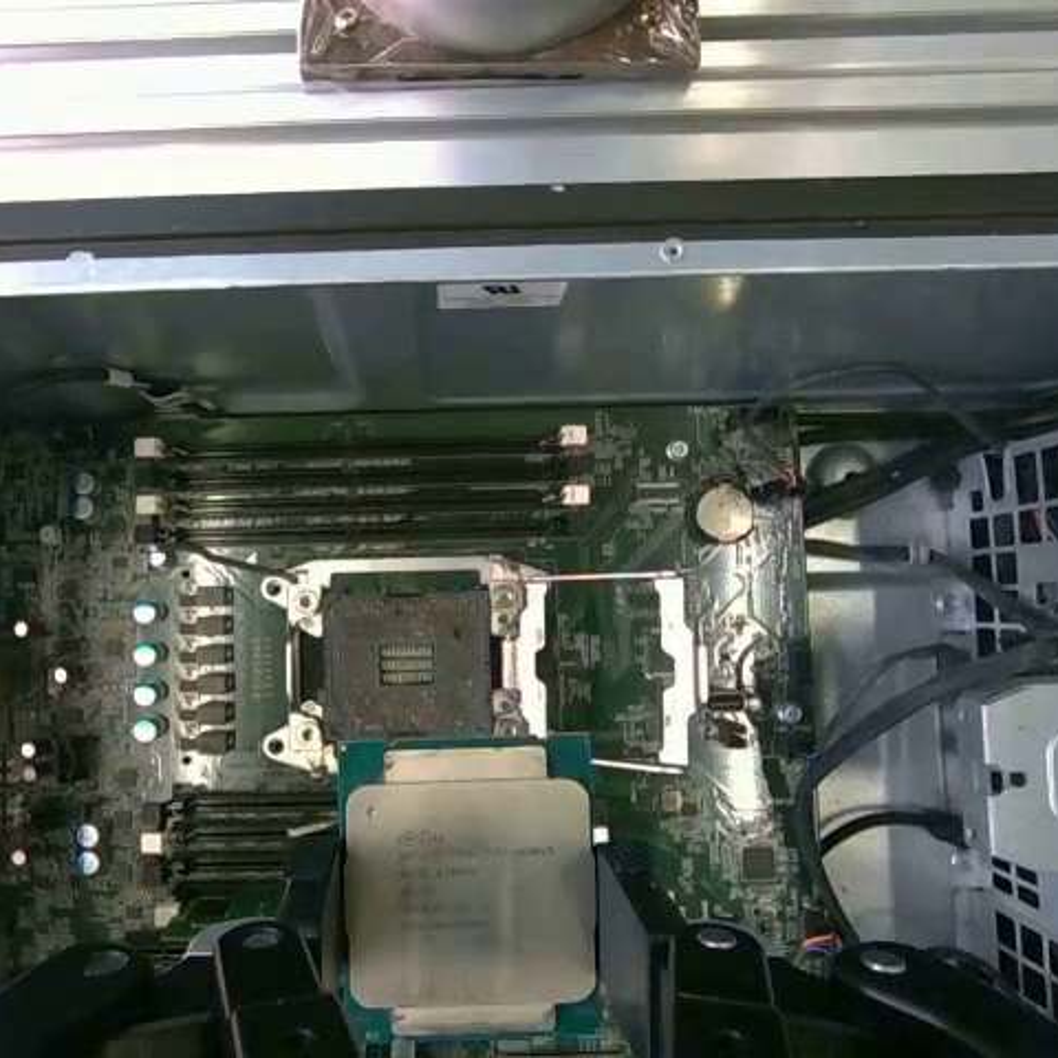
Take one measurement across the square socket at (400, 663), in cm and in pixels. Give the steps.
Physical size ≈ 5.9 cm
Edges: (324, 665), (491, 662)
Apparent size = √((491 - 324)² + (665 - 662)²) = 167 px
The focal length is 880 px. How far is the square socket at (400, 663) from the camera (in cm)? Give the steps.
Distance from the camera = focal length × physical size / apparent size = 880 × 5.9 / 167 = 31.1 cm
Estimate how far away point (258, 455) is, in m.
0.318
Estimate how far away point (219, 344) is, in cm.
24.4
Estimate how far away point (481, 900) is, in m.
0.152
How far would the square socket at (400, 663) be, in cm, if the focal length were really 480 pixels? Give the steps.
Distance from the camera = focal length × physical size / apparent size = 480 × 5.9 / 167 = 17.0 cm
